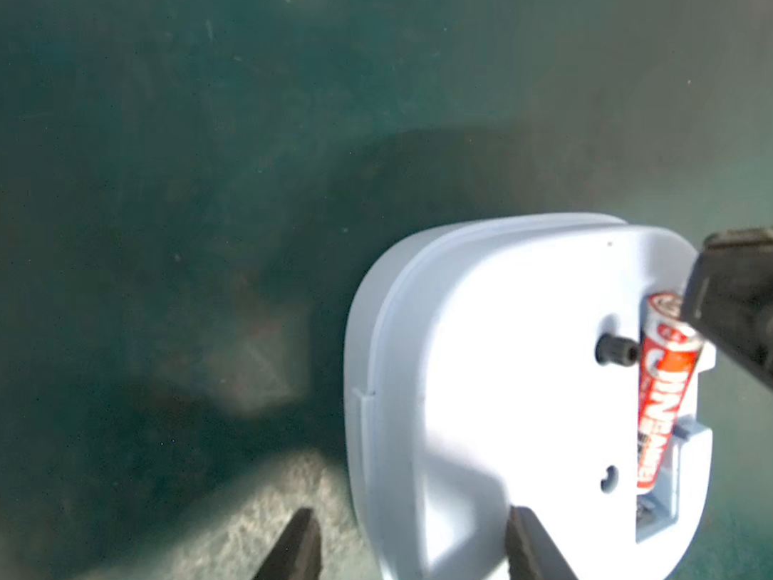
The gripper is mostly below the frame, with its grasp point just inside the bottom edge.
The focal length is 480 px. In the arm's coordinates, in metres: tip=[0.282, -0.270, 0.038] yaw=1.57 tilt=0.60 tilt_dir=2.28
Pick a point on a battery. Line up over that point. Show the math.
Battery: pixel (672, 345)
Spot straight below the gripper: (413, 545)
Error right in the picture: about 0.056 m
Error up in the picture: about 0.035 m
Picture right, in the arm's axes = (cos(yaw), sin(yaw)) = (cos(1.57), sin(1.57)) = (0.001, 1.000)
Picture up, in the arm's axes = (-sin(yaw), cos(yaw)) = (-1.000, 0.001)
Move = error right * picture right + error up * picture up = 0.056 * (0.001, 1.000) + 0.035 * (-1.000, 0.001) = (-0.035, 0.056) m
Goal = tip + move = (0.282, -0.270) + (-0.035, 0.056) = (0.247, -0.214) m
Length of the move = sqrt((-0.035)^2 + 0.056^2) = 0.066 m
Already lined up (within 0.02 m)? 0.066 >= 0.02, so no
